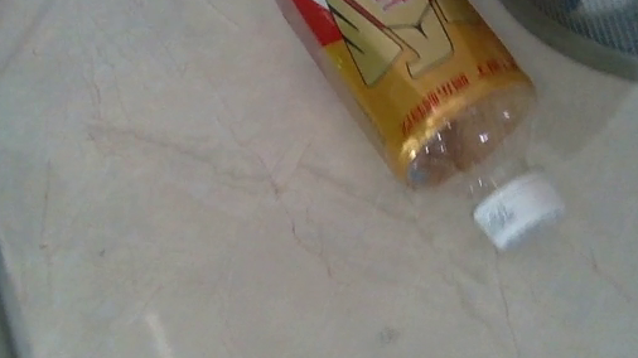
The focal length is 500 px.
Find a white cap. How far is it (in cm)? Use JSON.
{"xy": [523, 204], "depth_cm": 17.9}
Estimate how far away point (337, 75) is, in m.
0.219
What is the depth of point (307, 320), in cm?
22.7
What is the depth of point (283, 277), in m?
0.236
